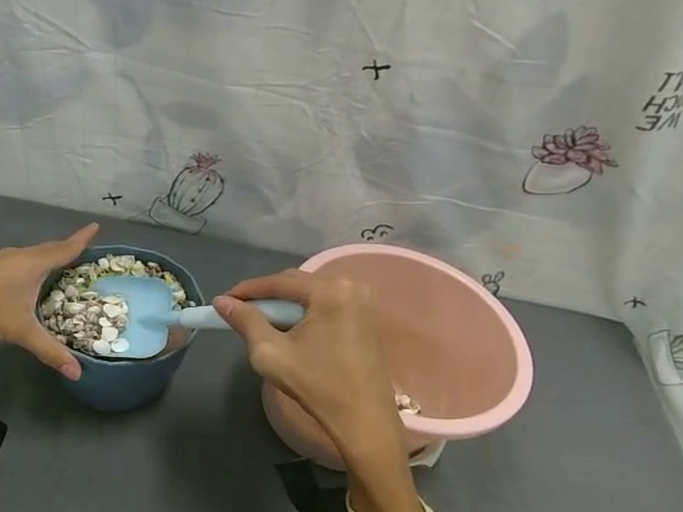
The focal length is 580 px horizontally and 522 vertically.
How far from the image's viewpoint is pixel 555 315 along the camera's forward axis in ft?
2.69

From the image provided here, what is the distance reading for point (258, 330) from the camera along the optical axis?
343mm

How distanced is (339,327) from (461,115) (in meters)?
0.35

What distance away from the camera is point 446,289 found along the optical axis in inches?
21.10

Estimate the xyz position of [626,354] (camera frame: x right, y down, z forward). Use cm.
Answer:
(32.5, 13.4, 79.9)

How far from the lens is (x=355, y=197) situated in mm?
677

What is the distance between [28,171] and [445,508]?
586 mm

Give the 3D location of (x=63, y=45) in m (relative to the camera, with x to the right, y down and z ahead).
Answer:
(-0.256, -0.223, 0.523)

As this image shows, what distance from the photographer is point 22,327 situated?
1.172 feet

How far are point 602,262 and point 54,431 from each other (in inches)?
24.68

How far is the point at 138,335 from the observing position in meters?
0.41

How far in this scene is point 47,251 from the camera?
0.40m

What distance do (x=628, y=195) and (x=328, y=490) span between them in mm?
459

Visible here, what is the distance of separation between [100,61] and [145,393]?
35.4 cm

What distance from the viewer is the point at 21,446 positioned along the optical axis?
0.43m

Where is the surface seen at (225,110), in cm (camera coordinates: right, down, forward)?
(-11.4, -16.2, 59.1)

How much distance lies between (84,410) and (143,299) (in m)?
0.16

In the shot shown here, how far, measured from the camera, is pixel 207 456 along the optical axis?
498 mm
